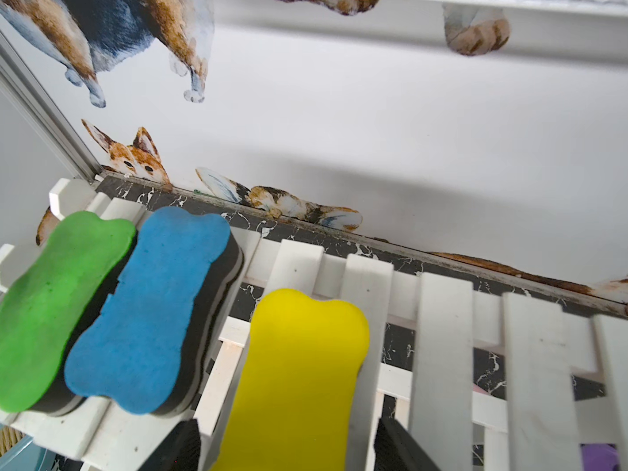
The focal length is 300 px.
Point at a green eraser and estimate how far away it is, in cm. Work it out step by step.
Position in the image: (11, 360)
Edges: (8, 411), (76, 213)
Size in the image = sqrt((76 - 8)**2 + (411 - 213)**2) = 209 px
Real size ~ 7.2 cm
Distance from the camera = focal length * real size / size in the image = 300 * 7.2 / 209 = 10.3 cm
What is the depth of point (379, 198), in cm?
42.6
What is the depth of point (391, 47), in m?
0.276
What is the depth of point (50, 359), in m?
0.096
